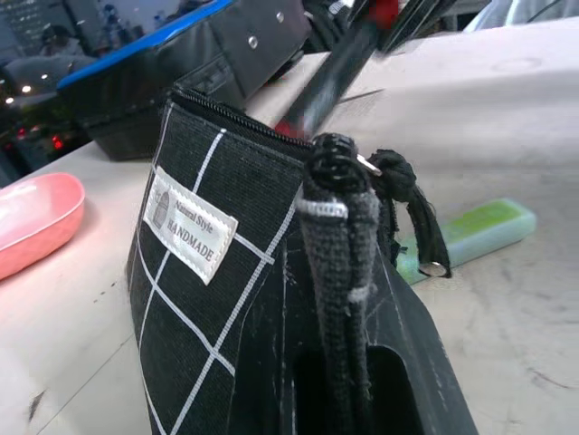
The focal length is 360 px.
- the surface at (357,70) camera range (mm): 182
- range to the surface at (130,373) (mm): 171
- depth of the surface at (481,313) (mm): 153
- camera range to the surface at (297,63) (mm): 576
